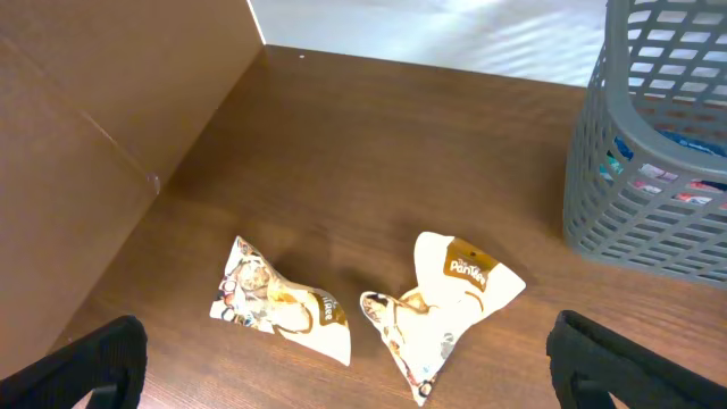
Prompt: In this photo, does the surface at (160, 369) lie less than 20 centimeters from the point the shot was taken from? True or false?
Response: False.

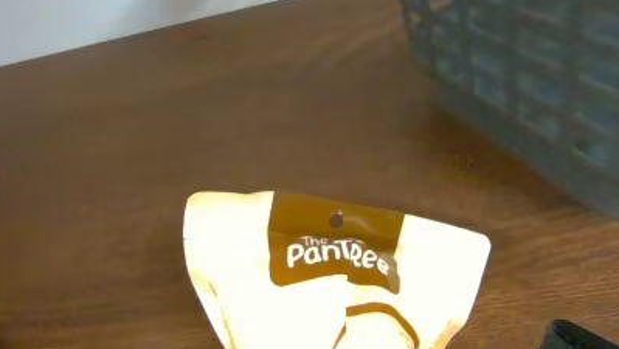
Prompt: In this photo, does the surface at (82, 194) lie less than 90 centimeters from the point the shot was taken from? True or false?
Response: True.

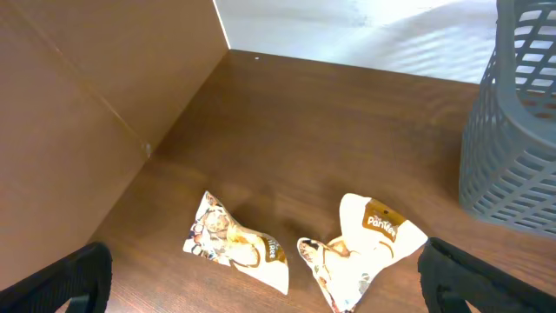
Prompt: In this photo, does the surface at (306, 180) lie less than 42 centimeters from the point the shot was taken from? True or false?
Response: False.

